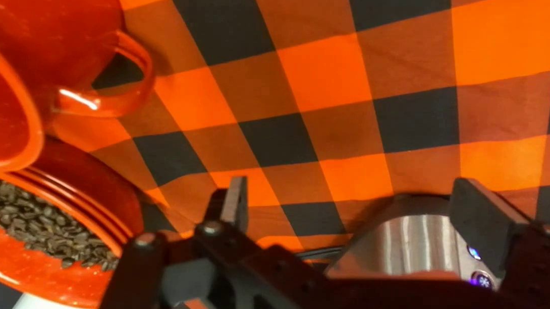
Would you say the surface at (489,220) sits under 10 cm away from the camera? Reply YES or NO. NO
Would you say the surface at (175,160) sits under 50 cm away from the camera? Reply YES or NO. YES
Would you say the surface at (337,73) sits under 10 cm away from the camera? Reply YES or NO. NO
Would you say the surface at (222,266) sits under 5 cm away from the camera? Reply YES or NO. NO
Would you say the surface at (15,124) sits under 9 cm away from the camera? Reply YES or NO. NO
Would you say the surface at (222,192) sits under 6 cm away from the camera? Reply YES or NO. NO
